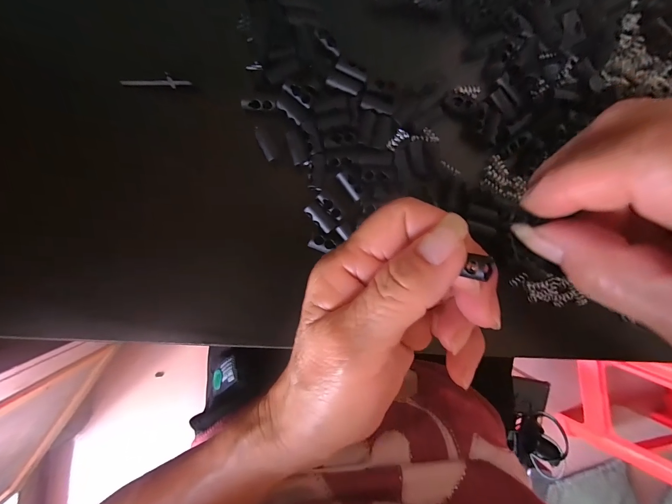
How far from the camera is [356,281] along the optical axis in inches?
4.96

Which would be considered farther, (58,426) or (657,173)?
(58,426)

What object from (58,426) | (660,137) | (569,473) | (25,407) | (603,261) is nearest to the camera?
(660,137)

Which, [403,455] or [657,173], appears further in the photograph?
[403,455]

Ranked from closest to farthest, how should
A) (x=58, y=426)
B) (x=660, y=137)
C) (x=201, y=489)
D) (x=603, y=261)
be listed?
(x=660, y=137)
(x=603, y=261)
(x=201, y=489)
(x=58, y=426)

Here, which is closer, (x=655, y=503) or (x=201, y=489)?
(x=201, y=489)

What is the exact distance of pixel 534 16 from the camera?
0.182 m

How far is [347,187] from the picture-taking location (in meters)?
0.174

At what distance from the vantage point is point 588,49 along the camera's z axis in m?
0.183

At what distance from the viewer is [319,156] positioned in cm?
17.2

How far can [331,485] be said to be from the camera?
0.741 ft

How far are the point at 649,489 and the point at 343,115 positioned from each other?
1.534 m

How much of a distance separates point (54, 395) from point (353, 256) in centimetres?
78.0

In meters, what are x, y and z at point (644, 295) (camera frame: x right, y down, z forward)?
(0.098, 0.014, 0.101)

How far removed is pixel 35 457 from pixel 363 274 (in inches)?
38.52

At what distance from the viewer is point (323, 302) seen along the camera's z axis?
126 millimetres

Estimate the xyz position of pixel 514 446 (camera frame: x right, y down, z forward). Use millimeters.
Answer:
(328, 357, 587)

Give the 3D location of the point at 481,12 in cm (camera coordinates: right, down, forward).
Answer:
(8.3, -13.7, 18.1)

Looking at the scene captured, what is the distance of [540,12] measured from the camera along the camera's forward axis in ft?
0.591

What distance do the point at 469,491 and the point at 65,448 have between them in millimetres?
1089

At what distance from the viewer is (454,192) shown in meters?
0.182

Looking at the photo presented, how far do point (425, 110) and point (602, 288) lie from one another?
12.4cm
